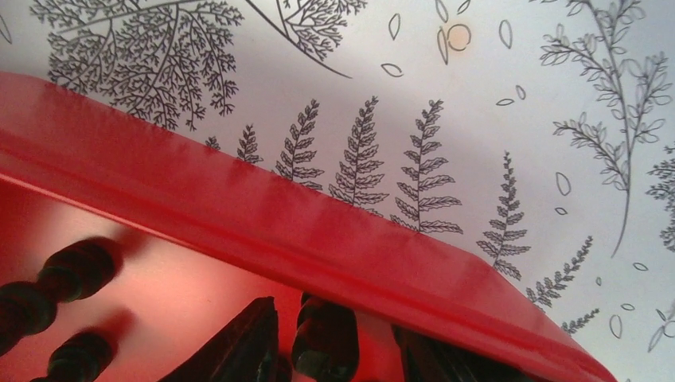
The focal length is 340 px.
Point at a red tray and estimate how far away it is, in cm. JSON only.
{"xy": [83, 153], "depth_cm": 5.8}
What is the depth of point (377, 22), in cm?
9.9
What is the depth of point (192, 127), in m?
0.10
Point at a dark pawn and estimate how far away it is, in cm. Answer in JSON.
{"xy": [324, 354], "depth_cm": 7.8}
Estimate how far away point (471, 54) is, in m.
0.10
